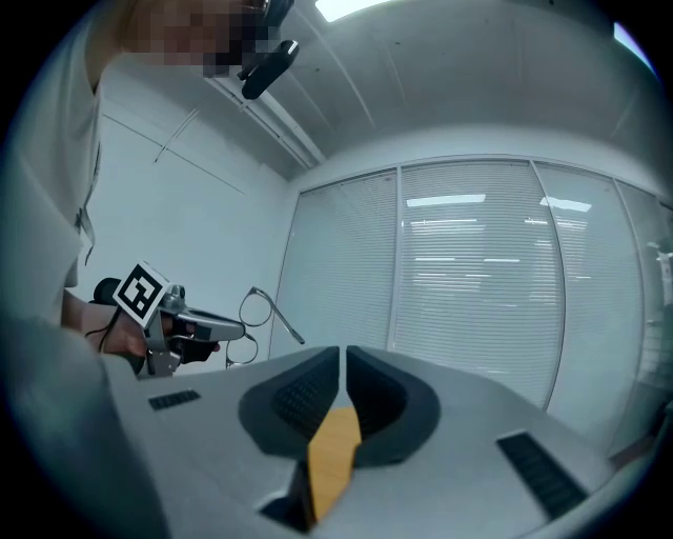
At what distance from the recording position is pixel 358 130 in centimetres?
145.8

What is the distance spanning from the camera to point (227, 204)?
3.948 feet

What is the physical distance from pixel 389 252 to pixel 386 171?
2.314 feet

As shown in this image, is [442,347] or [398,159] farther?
[398,159]

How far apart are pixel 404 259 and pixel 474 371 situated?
75.7cm

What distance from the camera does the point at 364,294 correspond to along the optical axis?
1024mm

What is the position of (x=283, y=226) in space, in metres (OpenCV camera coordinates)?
(-0.610, -0.439, 1.600)

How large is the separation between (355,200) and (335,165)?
1.867 ft

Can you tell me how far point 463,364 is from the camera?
643 mm

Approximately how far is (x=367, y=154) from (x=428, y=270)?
119.3 cm

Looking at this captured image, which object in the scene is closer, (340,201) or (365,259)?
(365,259)

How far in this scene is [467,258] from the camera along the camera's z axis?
759mm

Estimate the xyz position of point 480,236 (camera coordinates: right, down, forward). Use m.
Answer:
(0.805, -0.185, 0.738)

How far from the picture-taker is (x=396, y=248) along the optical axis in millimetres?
976

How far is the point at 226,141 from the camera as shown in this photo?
1113 millimetres

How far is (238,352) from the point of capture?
1224mm

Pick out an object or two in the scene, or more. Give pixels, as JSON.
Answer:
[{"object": "glasses", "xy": [257, 310]}]

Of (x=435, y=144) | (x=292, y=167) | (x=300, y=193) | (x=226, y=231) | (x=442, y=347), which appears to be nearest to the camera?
(x=442, y=347)
